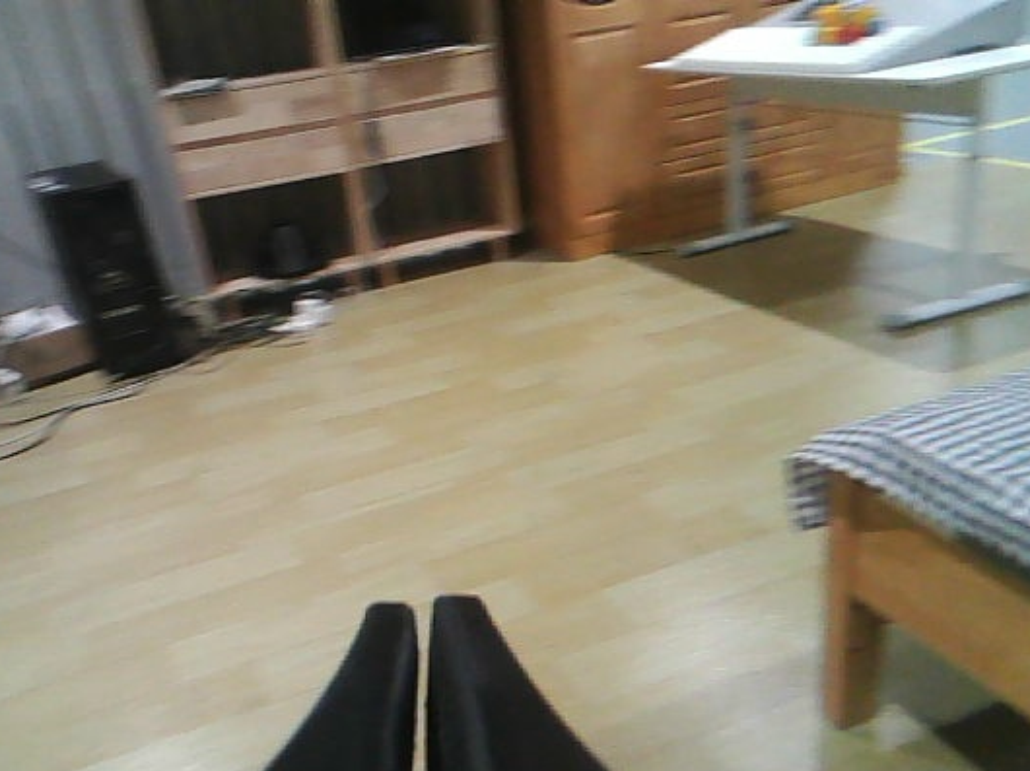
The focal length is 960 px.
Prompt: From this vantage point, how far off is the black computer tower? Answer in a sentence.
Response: From where the picture was taken, the black computer tower is about 9.1 ft away.

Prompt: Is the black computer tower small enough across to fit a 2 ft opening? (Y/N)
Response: Y

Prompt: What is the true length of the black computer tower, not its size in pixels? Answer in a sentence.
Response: Judging from the image, the black computer tower is about 2.2 ft long.

